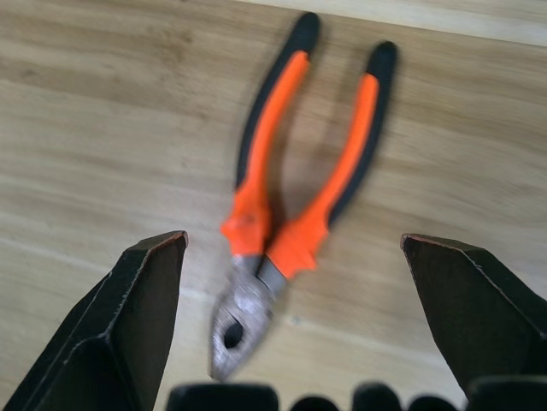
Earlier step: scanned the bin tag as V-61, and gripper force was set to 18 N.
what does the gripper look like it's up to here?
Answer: It seems to be lining up to pick up the pliers.
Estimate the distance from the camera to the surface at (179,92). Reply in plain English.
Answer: The surface at (179,92) appears at a camera distance of 16.4 centimeters.
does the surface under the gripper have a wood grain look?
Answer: Yes, it does.
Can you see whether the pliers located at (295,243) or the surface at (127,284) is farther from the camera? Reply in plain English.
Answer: Of the pliers located at (295,243) and the surface at (127,284), the more distant from the viewpoint is the pliers located at (295,243).
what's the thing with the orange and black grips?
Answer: It's a pair of pliers.
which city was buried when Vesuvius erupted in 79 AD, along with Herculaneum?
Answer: Pompeii
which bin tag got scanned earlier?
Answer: V-61
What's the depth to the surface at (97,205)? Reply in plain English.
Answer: Judging by eye, the surface at (97,205) is 16.8 centimeters from the camera.
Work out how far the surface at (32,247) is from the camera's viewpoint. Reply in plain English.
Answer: Judging by eye, the surface at (32,247) is 17.2 centimeters from the camera.
